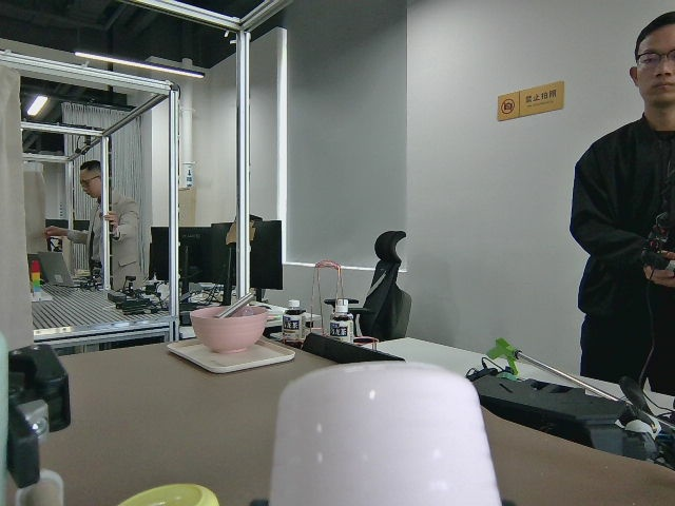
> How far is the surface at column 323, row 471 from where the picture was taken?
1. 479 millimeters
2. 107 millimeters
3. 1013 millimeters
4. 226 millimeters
2. 107 millimeters
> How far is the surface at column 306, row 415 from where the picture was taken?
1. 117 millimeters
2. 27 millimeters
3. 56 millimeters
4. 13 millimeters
1. 117 millimeters
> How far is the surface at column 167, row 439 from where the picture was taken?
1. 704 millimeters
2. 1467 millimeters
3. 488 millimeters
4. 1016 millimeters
1. 704 millimeters
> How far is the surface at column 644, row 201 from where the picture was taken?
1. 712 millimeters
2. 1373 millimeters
2. 1373 millimeters
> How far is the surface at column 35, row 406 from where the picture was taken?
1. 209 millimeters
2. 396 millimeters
1. 209 millimeters
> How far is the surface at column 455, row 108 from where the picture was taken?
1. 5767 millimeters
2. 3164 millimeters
2. 3164 millimeters
